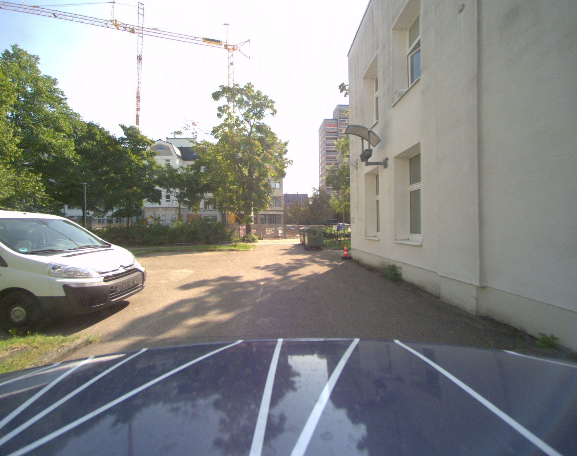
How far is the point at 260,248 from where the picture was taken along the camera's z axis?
52.9 ft

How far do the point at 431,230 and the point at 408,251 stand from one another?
161cm

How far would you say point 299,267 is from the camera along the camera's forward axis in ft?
30.9

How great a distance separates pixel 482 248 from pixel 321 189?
196ft

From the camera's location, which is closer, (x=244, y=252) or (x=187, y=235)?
(x=244, y=252)

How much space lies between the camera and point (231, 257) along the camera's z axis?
11.2 metres

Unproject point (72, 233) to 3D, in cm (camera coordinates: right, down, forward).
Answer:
(-460, 11, 467)

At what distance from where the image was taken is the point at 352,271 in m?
8.47

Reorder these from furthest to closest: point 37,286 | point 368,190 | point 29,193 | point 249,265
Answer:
point 29,193 → point 249,265 → point 368,190 → point 37,286

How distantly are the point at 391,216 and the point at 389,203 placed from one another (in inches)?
15.0

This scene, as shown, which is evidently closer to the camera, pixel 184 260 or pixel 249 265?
pixel 249 265

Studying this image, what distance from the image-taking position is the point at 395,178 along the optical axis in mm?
6047

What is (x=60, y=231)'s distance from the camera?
14.9 feet

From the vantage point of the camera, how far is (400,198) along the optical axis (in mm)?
6069

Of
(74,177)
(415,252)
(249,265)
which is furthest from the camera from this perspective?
(74,177)

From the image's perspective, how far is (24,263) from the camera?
3.26 meters

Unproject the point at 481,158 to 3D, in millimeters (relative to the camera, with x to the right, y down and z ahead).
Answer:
(2880, -1028, 3447)

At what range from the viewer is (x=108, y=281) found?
3813 mm

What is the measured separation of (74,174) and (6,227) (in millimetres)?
16197

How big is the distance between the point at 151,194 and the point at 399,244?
19.0m

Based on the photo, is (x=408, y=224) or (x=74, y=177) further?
(x=74, y=177)

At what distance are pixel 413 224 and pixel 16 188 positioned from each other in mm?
16694

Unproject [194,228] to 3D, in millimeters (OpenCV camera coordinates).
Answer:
(-8252, 66, 19642)
